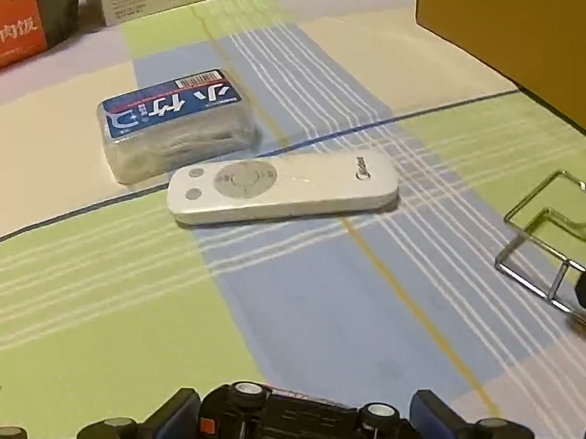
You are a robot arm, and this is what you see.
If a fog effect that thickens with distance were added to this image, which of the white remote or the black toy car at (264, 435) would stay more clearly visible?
the black toy car
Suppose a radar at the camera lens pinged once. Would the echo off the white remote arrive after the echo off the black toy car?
yes
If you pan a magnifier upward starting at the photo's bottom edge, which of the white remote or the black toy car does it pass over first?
the black toy car
